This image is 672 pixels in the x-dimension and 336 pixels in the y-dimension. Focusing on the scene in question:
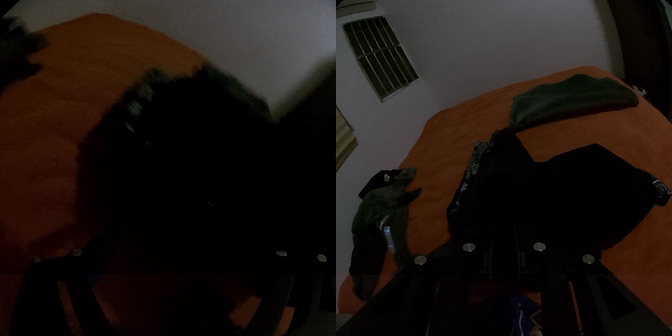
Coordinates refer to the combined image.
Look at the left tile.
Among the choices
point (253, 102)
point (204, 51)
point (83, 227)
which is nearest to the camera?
point (83, 227)

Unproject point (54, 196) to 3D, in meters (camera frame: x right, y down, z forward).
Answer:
(-0.160, 0.038, 0.178)

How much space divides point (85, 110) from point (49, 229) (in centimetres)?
24.1

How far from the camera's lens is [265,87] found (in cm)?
109.1

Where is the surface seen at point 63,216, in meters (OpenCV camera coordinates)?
(-0.139, 0.061, 0.170)

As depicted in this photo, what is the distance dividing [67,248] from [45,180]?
4.07 inches

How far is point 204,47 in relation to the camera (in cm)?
91.1

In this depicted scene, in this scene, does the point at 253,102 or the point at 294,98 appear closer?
the point at 253,102

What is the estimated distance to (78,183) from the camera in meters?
0.206

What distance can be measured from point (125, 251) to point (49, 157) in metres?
0.187

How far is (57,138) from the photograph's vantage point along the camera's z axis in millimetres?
227

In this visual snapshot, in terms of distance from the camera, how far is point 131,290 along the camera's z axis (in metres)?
0.152

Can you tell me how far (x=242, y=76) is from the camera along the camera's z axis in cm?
106.1

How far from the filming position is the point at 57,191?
0.184 m

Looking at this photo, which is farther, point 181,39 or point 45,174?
point 181,39

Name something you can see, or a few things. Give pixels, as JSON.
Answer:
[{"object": "black garment", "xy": [206, 168]}]

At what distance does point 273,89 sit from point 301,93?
318 mm

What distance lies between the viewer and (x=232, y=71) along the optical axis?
3.407 feet
